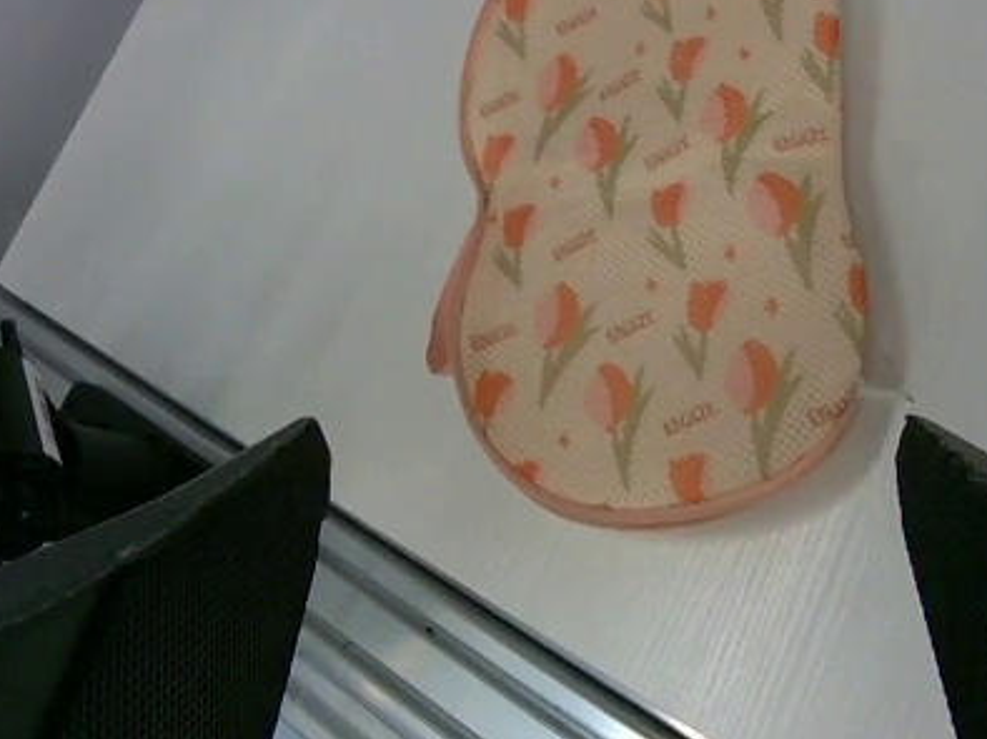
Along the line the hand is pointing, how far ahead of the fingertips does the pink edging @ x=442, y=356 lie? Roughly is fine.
The pink edging @ x=442, y=356 is 0.21 metres ahead.
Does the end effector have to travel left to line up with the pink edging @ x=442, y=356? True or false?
True
